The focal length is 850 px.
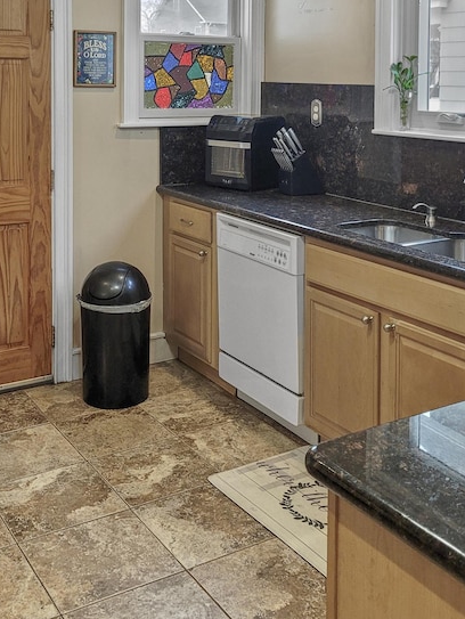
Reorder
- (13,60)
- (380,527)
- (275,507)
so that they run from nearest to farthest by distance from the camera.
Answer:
(380,527) < (275,507) < (13,60)

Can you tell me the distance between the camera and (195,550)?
113 inches

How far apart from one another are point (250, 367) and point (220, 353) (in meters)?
0.28

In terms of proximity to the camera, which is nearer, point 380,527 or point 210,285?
point 380,527

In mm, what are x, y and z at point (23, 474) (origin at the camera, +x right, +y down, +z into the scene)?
(-820, 645, 3383)

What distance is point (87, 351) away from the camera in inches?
159

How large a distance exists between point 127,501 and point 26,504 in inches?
14.3

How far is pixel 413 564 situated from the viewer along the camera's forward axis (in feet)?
3.84

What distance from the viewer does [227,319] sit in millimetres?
3993

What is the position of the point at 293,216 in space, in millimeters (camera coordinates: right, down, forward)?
(257, -395, 3598)

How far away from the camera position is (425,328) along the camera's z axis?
2.89 meters

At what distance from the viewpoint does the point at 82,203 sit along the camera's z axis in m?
4.25

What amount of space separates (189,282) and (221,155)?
2.21 feet

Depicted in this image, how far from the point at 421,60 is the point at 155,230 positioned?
1630mm

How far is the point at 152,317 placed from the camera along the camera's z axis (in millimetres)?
4607

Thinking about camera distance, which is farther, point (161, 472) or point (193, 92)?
point (193, 92)

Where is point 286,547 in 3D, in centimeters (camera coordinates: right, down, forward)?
(18, 79, 290)

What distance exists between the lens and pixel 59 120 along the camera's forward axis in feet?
13.4

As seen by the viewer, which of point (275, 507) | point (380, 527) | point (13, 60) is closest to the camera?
point (380, 527)

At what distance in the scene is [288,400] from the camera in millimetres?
3622

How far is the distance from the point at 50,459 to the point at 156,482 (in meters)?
0.48

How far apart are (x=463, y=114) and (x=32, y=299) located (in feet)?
7.24
